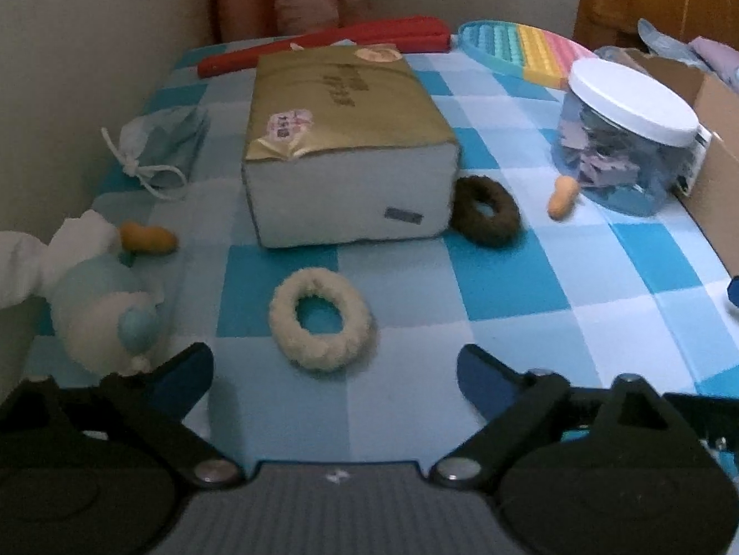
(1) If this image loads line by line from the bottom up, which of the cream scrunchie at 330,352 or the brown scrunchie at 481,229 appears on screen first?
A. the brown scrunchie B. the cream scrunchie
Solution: B
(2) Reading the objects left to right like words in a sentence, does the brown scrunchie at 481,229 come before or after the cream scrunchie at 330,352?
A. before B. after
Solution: B
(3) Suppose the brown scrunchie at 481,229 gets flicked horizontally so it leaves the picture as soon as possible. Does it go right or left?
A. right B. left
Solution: A
